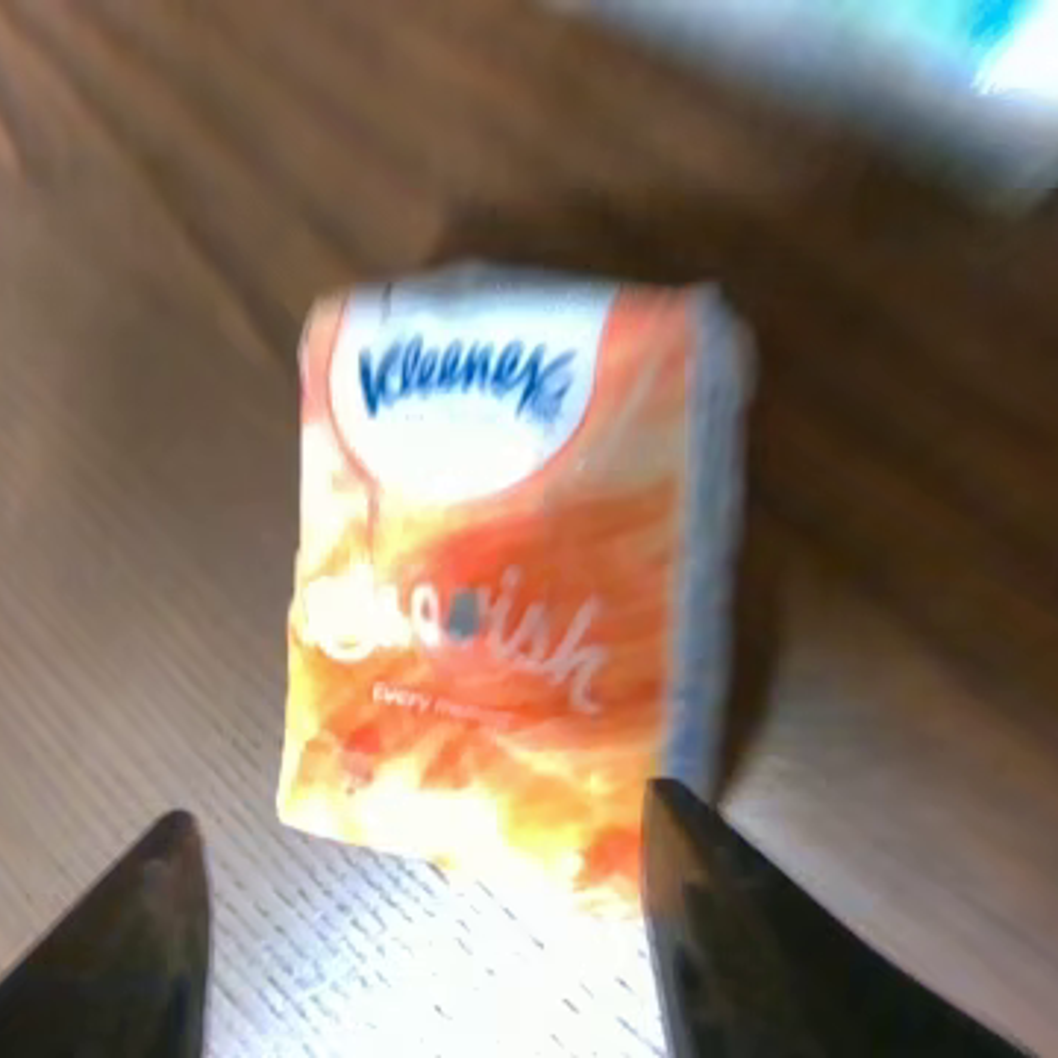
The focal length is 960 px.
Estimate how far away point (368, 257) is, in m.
0.155
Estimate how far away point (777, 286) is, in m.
0.127
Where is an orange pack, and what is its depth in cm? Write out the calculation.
Pixel: (524, 395)
Edges: (495, 877), (528, 276)
Apparent span = √((528 − 495)² + (877 − 276)²) = 602 px
Physical span ≈ 7.5 cm
Depth = focal length × physical span / apparent span = 960 × 7.5 / 602 = 12.0 cm
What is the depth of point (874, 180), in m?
0.122
